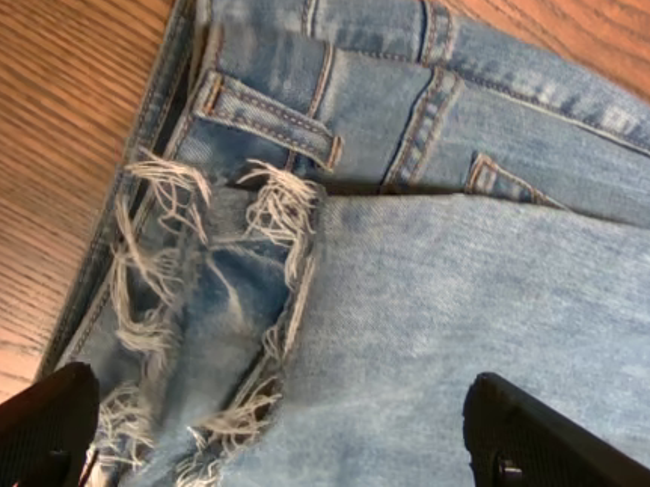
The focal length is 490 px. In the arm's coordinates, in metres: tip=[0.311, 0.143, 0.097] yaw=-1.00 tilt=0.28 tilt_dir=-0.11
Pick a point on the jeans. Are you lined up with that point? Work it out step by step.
Jeans: pixel (412, 214)
Spot straight below the gripper: (236, 242)
Error right in the image ≈ 0.072 m
Error up in the image ≈ 0.008 m
Image right, in the arm's axes = (cos(yaw), sin(yaw)) = (cos(-1.00), sin(-1.00)) = (0.540, -0.841)
Image up, in the arm's axes = (-sin(yaw), cos(yaw)) = (0.841, 0.540)
Move = error right * image right + error up * image up = 0.072 * (0.540, -0.841) + 0.008 * (0.841, 0.540) = (0.046, -0.056) m
New position = tip + move = (0.311, 0.143) + (0.046, -0.056) = (0.357, 0.087) m
Distance to move = sqrt(0.046^2 + (-0.056)^2) = 0.072 m
Lined up (within 0.02 m)? 0.072 >= 0.02, so no
